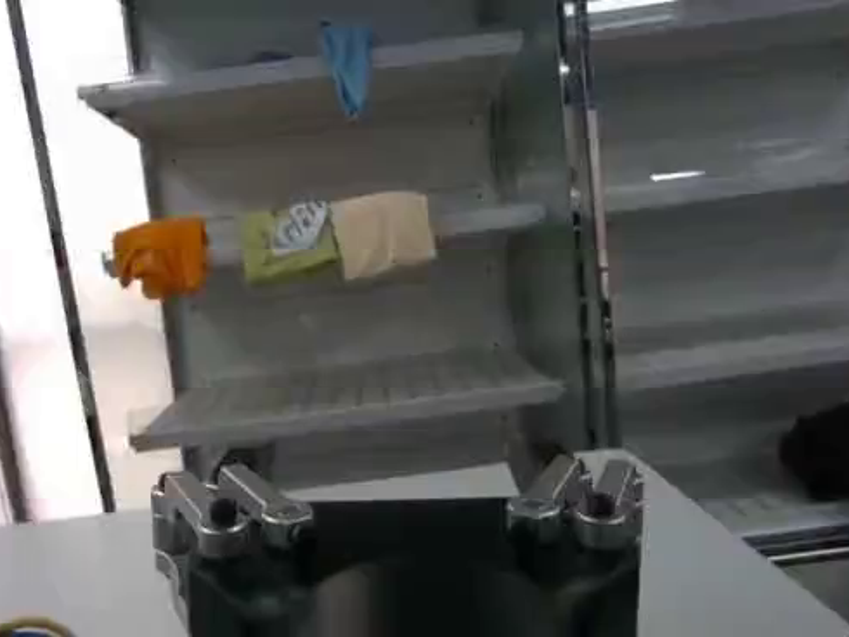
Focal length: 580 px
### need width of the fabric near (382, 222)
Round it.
18 centimeters

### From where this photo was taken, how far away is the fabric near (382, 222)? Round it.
114 centimeters

